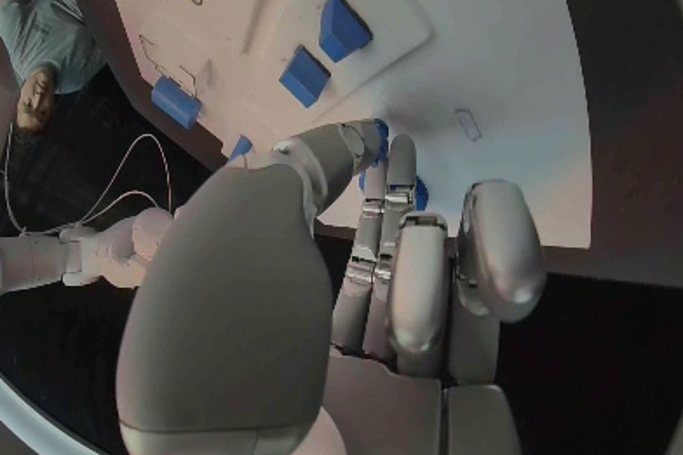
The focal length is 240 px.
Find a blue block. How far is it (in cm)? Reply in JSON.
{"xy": [342, 28], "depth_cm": 8.2}
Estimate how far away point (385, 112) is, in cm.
13.6
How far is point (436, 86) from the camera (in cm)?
10.3
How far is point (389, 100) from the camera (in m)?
0.127
